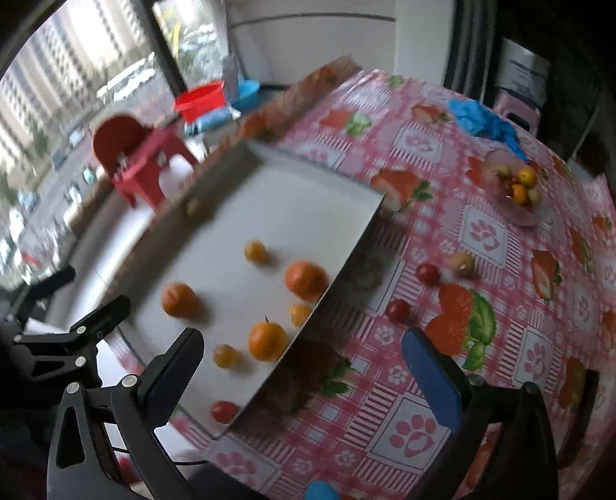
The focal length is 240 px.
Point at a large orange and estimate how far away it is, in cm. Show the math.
Location: (304, 278)
Endpoints: (287, 268), (324, 291)
Size in pixels = sqrt((324 - 287)**2 + (291 - 268)**2) = 44 px
True size ~ 3.9 cm
Depth = focal length * true size / size in pixels = 240 * 3.9 / 44 = 21.3 cm
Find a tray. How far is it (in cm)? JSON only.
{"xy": [307, 212], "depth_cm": 27.2}
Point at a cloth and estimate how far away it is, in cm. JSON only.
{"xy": [473, 117], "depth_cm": 30.6}
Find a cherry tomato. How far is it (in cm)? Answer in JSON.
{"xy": [223, 412], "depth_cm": 17.5}
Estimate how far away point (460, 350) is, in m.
0.188
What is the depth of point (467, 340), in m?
0.191
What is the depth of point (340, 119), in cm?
35.5
